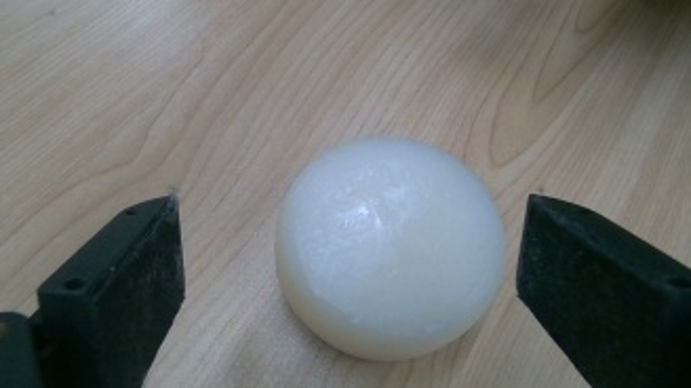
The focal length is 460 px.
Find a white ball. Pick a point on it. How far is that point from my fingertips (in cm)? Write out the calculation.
Where the fingertips would meet: pixel (342, 226), depth: about 11.4 cm
White ball: pixel (390, 237), depth: about 12.2 cm
Forward = object depth - fingertip depth = 12.2 - 11.4 = 0.8 cm
Right of the fingertips: about 1.4 cm
Down from the fingertips: about 0.3 cm
Straight-line distance = sqrt(forward^2 + right^2 + down^2) = sqrt(0.8^2 + 1.4^2 + 0.3^2) = 1.6 cm
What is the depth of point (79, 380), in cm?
6.6
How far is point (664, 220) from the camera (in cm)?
16.2
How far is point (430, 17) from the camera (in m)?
0.21
